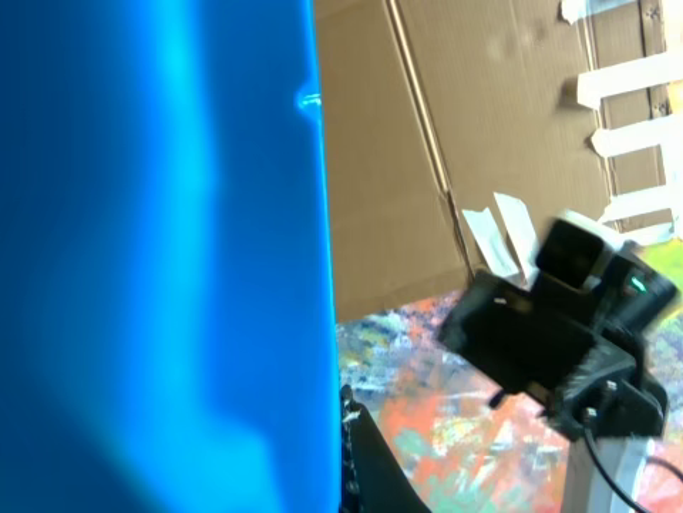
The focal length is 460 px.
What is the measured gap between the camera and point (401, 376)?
113.1 centimetres

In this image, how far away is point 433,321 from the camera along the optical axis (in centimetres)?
106.1

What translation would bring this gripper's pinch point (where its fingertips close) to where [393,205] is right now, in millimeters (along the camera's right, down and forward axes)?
(105, -134, 827)

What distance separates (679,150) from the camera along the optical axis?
35.18 inches

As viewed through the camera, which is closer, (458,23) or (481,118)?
(458,23)

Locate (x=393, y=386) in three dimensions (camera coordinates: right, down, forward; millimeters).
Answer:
(129, 322, 1143)

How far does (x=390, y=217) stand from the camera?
0.932 metres

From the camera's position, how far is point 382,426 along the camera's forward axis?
1192 mm

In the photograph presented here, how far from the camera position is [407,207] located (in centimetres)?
92.4

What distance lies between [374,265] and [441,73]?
39.3 centimetres

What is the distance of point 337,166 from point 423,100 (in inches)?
7.79

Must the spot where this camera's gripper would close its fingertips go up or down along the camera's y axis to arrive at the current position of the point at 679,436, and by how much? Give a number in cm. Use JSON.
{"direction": "down", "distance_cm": 42.6}

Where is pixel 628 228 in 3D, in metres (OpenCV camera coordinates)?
(0.595, -0.058, 0.953)

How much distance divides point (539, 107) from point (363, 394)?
0.752 metres

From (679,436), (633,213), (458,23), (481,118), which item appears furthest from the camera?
(679,436)

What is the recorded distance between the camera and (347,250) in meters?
0.961

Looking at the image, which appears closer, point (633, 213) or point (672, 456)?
point (633, 213)

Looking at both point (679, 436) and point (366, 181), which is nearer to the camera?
point (366, 181)

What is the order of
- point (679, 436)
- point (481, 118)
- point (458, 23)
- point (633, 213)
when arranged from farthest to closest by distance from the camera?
point (679, 436)
point (633, 213)
point (481, 118)
point (458, 23)

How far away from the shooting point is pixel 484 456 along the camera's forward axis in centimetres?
122.7

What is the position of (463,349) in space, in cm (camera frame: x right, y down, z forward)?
(8.4, 6.4, 31.8)

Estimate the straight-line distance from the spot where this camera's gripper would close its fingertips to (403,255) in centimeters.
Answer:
88.0

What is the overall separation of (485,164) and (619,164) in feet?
0.879

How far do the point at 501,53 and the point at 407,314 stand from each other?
0.560 m

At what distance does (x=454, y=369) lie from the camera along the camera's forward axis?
111.2 cm

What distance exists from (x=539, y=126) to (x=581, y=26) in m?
0.176
